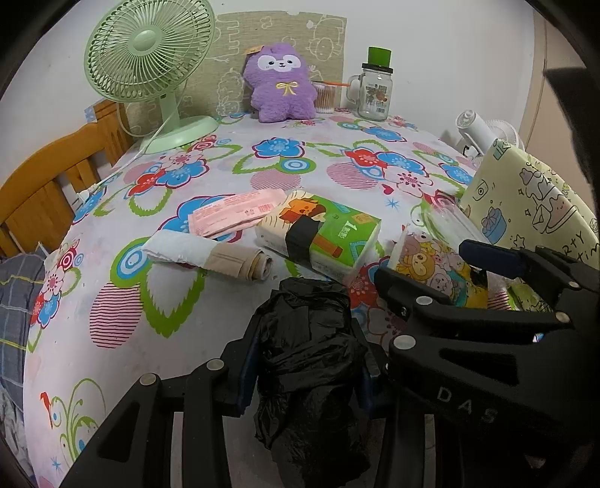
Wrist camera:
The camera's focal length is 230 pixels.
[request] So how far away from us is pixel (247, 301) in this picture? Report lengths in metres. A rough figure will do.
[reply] about 0.14 metres
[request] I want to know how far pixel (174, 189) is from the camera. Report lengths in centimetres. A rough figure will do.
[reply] about 23 centimetres
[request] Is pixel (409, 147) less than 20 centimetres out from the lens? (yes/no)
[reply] no
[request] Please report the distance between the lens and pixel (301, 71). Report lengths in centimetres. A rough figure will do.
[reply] about 36 centimetres
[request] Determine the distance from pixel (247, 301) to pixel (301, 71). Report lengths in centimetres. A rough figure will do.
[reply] about 48 centimetres
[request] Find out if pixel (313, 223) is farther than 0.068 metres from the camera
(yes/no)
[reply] yes
